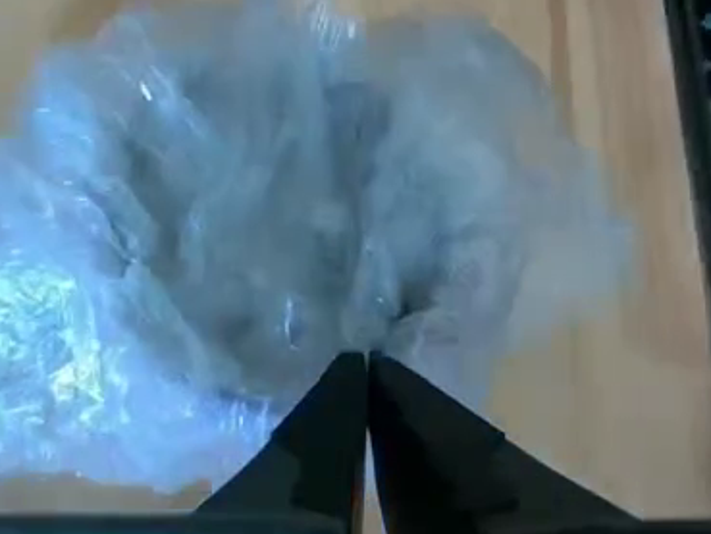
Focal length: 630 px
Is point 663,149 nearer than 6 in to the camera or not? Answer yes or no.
no
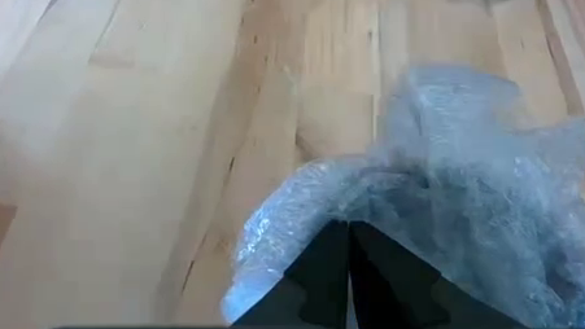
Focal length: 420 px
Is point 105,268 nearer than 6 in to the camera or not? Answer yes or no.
no
